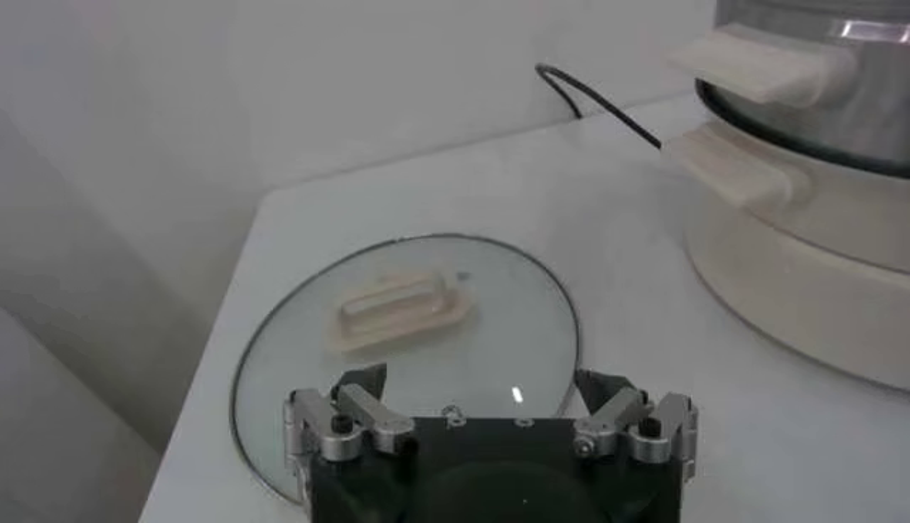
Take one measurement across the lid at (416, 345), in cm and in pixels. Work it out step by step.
True span ≈ 28.2 cm
Edges: (232, 405), (568, 297)
Apparent span = sqrt((568 - 232)^2 + (405 - 297)^2) = 353 px
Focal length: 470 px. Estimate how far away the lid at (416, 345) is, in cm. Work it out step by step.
Depth = focal length * true span / apparent span = 470 * 28.2 / 353 = 37.5 cm
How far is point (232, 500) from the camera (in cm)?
31.0
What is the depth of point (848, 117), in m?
0.23
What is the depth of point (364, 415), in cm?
16.6
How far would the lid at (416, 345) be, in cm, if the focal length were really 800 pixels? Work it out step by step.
Depth = focal length * true span / apparent span = 800 * 28.2 / 353 = 63.9 cm
